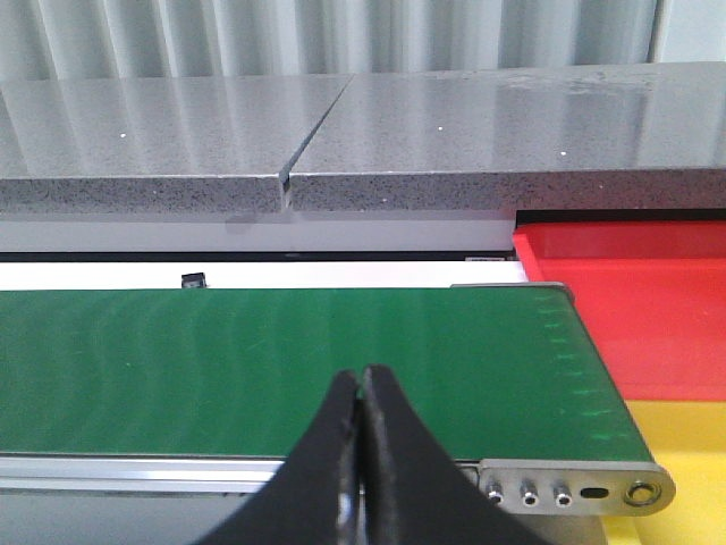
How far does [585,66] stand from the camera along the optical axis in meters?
0.983

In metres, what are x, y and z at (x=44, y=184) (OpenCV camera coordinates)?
(-0.303, -0.072, 0.543)

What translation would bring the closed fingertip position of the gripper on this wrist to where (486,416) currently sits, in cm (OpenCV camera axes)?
(5.7, 4.2, 14.8)

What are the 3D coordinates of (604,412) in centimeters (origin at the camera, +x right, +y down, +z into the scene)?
(11.4, 7.2, 26.3)

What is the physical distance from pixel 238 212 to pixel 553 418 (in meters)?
0.371

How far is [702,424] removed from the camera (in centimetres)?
32.2

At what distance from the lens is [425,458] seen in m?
0.079

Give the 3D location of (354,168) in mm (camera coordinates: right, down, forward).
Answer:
(-5, -86, 530)

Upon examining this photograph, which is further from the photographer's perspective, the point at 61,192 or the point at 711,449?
the point at 61,192

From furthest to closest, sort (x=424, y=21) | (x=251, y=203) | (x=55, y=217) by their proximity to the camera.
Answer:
(x=424, y=21), (x=55, y=217), (x=251, y=203)

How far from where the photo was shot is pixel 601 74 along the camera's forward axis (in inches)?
35.82

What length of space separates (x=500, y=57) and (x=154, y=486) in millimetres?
959

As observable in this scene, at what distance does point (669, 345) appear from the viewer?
419 mm

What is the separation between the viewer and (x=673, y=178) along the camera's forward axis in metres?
0.489

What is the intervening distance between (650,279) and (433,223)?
200 mm

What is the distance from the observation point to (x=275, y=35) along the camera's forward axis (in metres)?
1.048

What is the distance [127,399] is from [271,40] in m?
0.911

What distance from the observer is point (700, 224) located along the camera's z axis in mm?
517

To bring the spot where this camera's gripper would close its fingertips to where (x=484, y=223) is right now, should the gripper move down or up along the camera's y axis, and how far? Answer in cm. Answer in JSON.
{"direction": "up", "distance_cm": 6.7}

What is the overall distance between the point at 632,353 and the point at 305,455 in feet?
1.285

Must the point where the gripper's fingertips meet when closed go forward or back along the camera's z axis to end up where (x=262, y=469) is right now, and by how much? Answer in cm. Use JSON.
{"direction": "forward", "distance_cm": 13.2}

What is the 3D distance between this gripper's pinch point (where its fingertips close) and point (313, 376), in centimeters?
18.5

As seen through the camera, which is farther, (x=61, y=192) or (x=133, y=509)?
(x=61, y=192)

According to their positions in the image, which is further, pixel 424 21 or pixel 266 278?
pixel 424 21

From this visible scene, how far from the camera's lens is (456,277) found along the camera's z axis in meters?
0.525

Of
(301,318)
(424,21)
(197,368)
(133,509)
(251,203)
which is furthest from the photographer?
(424,21)

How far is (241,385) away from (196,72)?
951 mm
